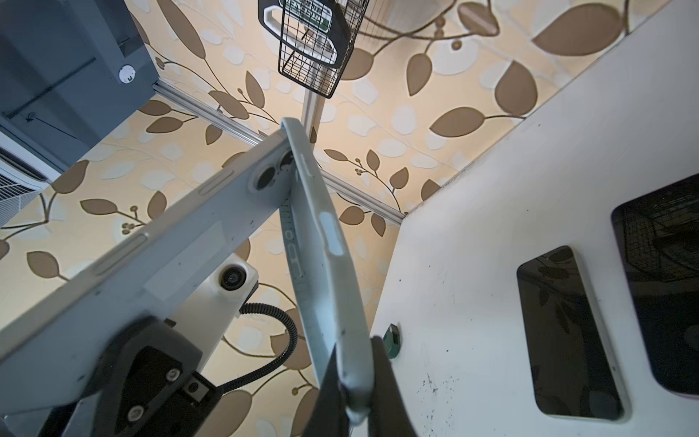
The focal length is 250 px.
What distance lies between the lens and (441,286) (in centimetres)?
47.2

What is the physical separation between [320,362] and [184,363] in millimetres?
90

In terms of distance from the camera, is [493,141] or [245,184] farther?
[493,141]

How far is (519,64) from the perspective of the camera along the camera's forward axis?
42.3 cm

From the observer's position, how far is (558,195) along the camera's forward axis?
317 mm

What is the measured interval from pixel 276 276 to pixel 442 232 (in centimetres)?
49.7

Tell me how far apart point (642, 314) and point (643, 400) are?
57 millimetres

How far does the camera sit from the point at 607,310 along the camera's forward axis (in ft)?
0.713

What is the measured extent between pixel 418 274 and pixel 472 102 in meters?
0.369

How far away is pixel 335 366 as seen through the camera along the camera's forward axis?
0.077 meters

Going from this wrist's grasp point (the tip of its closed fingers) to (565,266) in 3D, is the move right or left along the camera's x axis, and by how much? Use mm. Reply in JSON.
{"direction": "right", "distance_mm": 219}

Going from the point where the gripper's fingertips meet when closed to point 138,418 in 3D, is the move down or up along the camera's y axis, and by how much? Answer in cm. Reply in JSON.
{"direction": "down", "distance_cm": 5.5}

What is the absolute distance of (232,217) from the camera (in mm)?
133

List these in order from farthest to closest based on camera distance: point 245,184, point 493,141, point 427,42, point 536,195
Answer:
point 493,141 → point 427,42 → point 536,195 → point 245,184

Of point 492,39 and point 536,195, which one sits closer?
point 536,195

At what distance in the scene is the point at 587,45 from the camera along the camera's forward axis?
37.2 cm

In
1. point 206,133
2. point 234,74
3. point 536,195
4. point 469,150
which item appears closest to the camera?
point 536,195

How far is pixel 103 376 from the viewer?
10.5cm

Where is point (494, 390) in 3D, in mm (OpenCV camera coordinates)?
(156, 193, 283)

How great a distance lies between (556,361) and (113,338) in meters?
0.326

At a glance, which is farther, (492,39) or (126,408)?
(492,39)

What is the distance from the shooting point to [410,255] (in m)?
0.676

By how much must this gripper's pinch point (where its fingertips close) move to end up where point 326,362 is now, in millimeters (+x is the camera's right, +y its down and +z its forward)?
(-17, 26, 38)

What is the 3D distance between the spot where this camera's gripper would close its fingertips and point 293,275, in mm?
77

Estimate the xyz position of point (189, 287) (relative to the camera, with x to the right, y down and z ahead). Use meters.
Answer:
(-0.093, 0.038, 0.134)

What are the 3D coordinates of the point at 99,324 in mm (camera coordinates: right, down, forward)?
(-98, 40, 93)

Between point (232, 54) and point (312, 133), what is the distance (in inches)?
10.61
